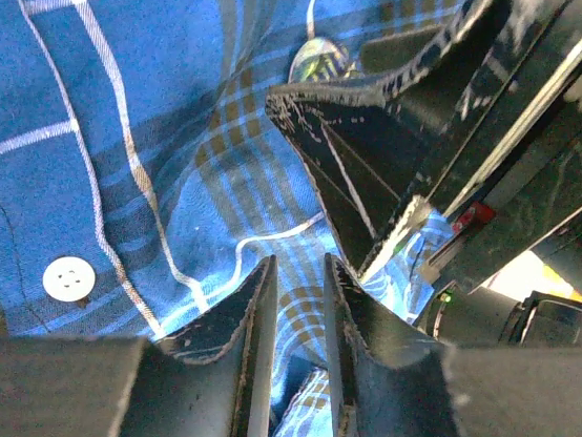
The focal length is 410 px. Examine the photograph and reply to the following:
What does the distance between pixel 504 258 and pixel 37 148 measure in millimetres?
134

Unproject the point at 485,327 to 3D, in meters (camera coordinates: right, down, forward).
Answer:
(0.157, 0.088, 0.327)

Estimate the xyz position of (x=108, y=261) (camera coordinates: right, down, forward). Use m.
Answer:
(-0.056, 0.013, 0.127)

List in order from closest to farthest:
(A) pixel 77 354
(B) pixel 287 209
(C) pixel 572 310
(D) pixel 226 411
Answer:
1. (A) pixel 77 354
2. (D) pixel 226 411
3. (B) pixel 287 209
4. (C) pixel 572 310

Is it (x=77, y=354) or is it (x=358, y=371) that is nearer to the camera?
(x=77, y=354)

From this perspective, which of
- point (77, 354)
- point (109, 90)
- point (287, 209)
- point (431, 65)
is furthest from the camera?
point (287, 209)

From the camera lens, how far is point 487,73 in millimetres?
80

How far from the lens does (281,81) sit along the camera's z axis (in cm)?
16.1

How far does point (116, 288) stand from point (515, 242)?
12.0cm

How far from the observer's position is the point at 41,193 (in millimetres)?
112

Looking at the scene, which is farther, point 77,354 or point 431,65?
point 431,65

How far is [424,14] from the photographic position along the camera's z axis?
18.9cm

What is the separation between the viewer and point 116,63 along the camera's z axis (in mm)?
115

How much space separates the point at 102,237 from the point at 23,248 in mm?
20

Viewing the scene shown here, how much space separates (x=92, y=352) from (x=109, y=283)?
0.101m

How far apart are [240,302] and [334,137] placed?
0.063 m

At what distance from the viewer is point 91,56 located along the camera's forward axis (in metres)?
0.112

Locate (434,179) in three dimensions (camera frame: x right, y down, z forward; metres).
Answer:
(0.037, -0.010, 0.103)

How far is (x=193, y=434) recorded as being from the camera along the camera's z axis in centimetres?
5.8

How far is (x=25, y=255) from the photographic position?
114mm

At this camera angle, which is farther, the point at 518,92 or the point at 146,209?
the point at 146,209

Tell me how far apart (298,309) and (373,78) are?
0.411ft

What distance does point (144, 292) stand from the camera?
0.455ft
